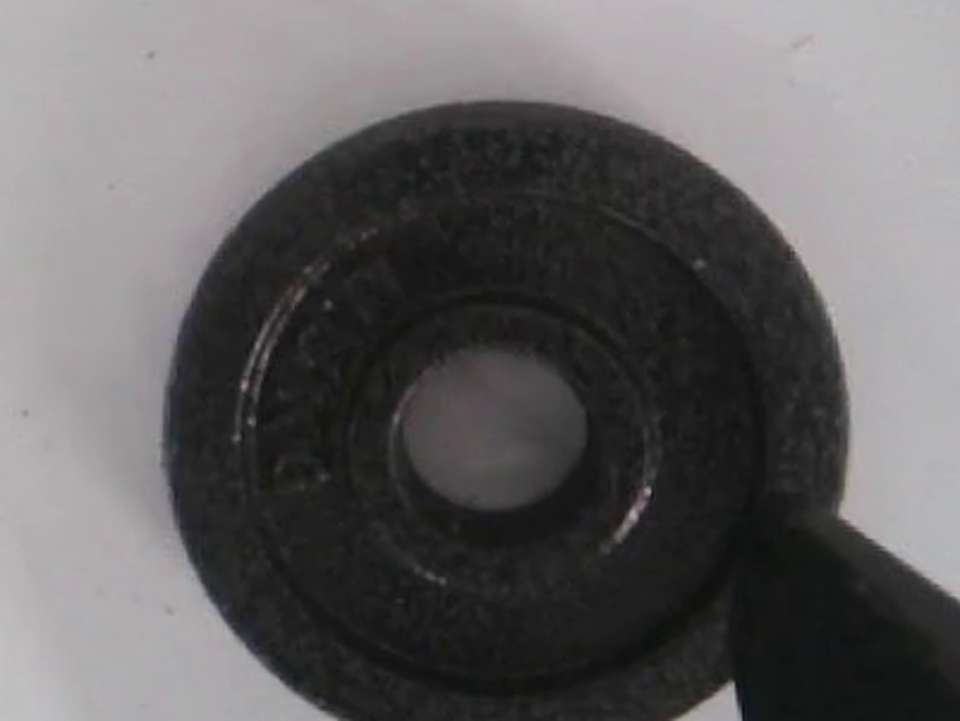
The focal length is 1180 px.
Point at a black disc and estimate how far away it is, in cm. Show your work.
Pixel: (551, 626)
Opposite edges: (321, 703), (672, 146)
Apparent size = sqrt((672 - 321)**2 + (703 - 146)**2) = 658 px
Physical size ~ 8.9 cm
Depth = focal length * physical size / apparent size = 1180 * 8.9 / 658 = 16.0 cm
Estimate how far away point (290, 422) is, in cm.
16.0
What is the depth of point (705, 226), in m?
0.151
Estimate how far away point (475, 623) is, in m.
0.162
